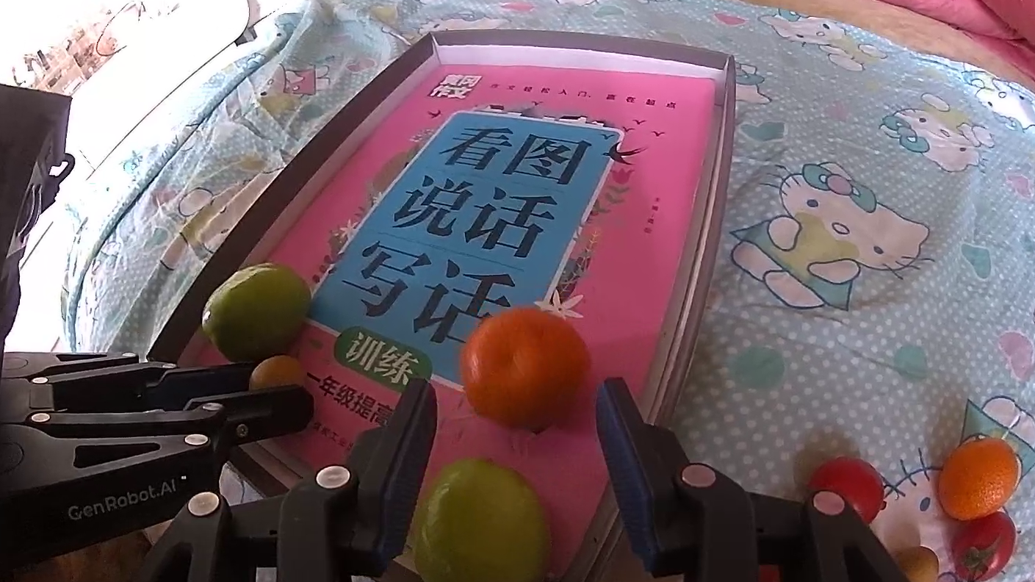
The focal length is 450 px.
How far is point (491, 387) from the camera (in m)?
0.139
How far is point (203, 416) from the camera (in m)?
0.108
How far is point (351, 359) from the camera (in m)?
0.185
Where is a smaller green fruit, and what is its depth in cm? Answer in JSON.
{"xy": [482, 536], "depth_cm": 10.1}
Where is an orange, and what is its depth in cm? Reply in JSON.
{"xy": [527, 367], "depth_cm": 13.7}
